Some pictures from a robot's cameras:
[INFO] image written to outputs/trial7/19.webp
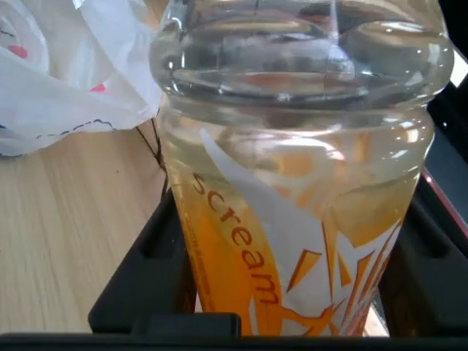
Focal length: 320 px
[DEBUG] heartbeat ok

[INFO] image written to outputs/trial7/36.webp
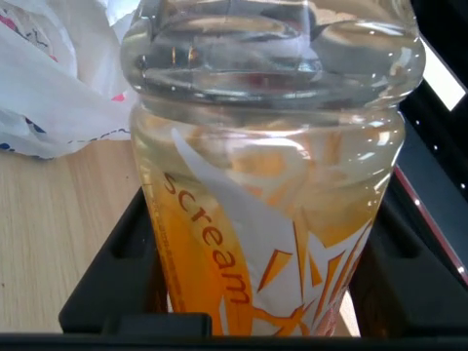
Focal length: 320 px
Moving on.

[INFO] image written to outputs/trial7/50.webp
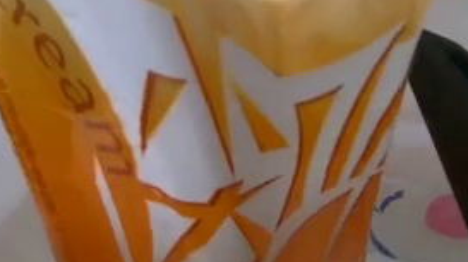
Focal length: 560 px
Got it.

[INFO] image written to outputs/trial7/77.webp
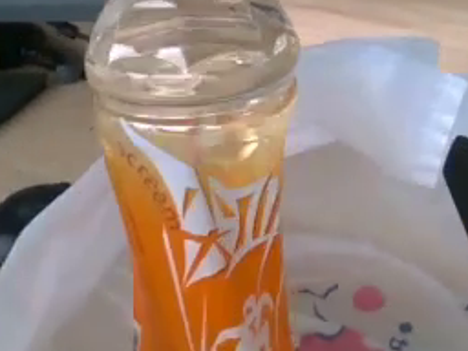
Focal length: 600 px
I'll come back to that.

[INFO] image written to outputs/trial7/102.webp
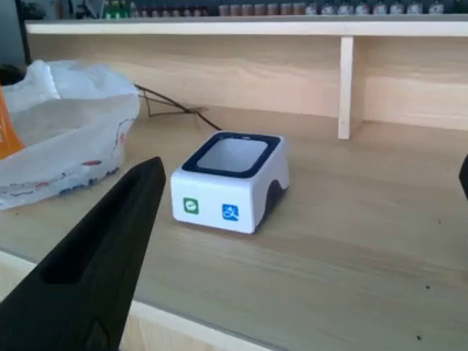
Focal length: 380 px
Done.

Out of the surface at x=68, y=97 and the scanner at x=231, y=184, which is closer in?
That's the scanner at x=231, y=184.
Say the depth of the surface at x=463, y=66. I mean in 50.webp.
Looks like 4.6 inches.
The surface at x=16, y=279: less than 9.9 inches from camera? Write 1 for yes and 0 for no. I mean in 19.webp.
1
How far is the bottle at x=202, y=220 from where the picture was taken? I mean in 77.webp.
Roughly 7.0 inches from the viewpoint.
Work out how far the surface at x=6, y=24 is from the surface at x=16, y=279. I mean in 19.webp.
~9.0 inches
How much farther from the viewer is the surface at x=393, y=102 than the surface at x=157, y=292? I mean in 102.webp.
The surface at x=393, y=102 sits 10.2 inches further back.
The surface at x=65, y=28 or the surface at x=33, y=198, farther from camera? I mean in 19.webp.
The surface at x=65, y=28, by depth.
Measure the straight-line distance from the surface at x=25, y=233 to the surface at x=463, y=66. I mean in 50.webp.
I'd say 6.1 inches.
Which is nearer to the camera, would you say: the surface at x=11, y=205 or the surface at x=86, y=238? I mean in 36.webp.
It's the surface at x=11, y=205.
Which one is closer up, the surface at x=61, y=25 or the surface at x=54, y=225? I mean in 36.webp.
The surface at x=54, y=225 is the nearer one.
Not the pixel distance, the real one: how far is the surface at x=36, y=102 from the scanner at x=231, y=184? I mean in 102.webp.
~16.1 inches
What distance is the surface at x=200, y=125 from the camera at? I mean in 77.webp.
Close to 6.3 inches.
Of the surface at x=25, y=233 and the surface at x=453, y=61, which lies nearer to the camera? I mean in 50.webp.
The surface at x=453, y=61 is nearer the lens.
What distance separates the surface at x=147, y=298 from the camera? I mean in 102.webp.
11.8 inches or so.
